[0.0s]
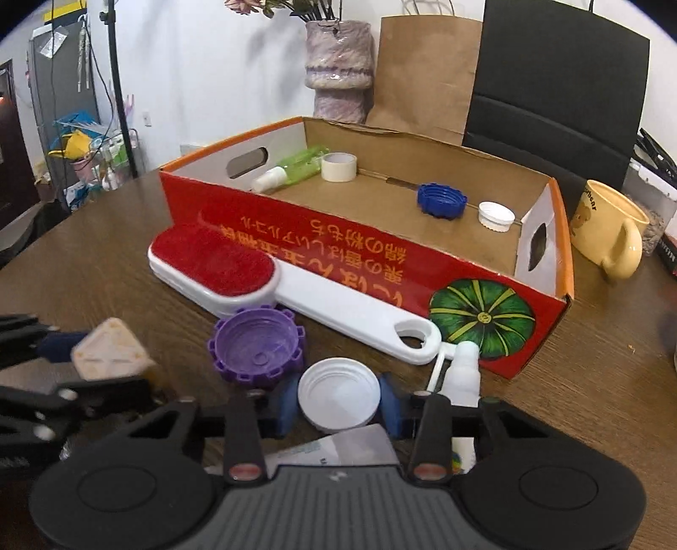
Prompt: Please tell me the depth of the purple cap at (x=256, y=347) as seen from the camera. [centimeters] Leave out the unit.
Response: 17.2

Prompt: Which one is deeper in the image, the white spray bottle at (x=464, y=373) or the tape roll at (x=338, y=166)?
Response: tape roll

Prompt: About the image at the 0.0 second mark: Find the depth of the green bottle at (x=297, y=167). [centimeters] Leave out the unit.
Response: 35.2

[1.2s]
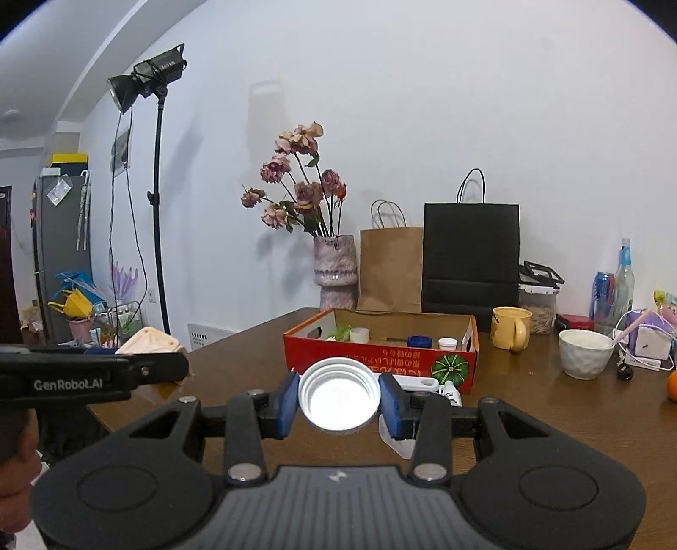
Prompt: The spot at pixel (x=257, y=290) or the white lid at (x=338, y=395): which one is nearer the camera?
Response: white lid at (x=338, y=395)

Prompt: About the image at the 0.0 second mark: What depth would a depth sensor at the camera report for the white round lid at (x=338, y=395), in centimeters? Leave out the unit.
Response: 13.5

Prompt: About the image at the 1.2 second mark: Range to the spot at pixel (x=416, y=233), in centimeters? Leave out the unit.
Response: 84.9

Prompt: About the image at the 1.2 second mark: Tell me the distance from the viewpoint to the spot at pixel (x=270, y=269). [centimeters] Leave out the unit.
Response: 119.4

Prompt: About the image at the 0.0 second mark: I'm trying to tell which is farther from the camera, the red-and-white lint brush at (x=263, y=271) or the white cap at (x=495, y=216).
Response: white cap

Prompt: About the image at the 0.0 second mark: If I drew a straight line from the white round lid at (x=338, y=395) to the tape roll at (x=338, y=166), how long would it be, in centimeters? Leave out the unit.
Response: 30.3

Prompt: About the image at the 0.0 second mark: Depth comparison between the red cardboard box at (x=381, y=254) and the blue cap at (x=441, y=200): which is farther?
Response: blue cap

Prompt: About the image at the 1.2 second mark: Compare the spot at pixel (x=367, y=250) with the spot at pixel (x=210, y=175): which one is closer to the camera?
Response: spot at pixel (x=367, y=250)

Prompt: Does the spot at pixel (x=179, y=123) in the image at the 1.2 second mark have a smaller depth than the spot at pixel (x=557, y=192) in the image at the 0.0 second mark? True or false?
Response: False.

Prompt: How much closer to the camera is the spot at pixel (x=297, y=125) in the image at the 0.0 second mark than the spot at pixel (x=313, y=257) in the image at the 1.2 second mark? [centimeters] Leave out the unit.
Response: 72.3

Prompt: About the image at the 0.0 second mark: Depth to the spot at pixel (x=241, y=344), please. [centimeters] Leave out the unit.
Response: 17.4

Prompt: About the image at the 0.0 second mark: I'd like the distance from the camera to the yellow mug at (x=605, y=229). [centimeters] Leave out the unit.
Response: 24.6

